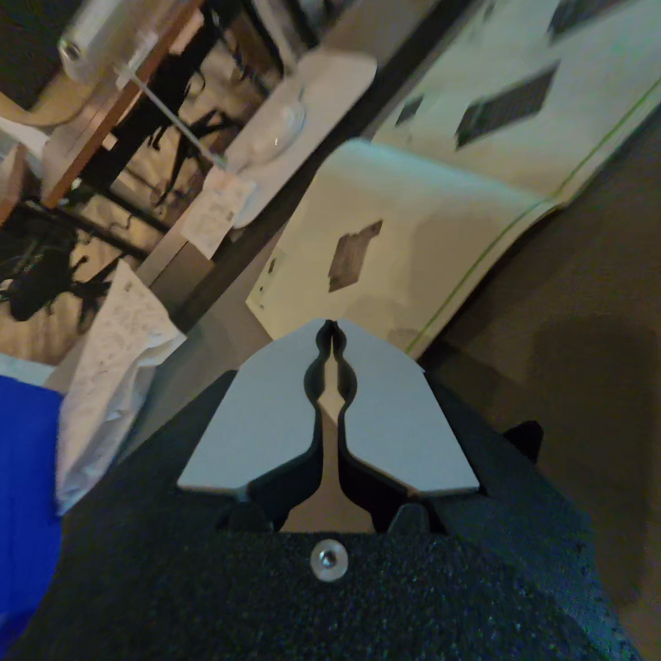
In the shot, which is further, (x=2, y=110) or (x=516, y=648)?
(x=2, y=110)

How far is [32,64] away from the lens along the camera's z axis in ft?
0.83

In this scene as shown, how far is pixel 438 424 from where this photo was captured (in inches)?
3.03

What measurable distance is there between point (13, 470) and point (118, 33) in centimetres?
41.2

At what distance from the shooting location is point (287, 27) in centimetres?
231.0

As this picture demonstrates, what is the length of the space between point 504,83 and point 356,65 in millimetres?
185

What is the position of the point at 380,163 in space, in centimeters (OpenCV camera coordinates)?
(3.9, -12.7, 24.6)

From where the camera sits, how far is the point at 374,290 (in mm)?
219

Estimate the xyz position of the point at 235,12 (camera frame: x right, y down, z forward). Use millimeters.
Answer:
(-346, -1168, 1222)

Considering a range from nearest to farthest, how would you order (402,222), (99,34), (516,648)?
(516,648) < (402,222) < (99,34)

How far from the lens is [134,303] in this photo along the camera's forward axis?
1.205ft

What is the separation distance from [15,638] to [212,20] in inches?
66.41

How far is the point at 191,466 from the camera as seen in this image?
66 millimetres

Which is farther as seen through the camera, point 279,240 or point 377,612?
point 279,240

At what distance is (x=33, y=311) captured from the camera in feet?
5.72

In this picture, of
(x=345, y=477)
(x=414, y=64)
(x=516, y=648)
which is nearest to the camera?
(x=516, y=648)

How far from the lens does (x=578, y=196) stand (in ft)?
0.61

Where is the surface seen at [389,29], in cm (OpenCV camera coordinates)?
(6.4, -32.2, 35.2)

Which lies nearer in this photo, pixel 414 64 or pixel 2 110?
pixel 2 110

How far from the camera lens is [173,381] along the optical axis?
328 mm

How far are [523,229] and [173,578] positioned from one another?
0.20 metres

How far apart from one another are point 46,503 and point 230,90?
2.93m

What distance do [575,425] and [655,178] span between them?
13.9 centimetres
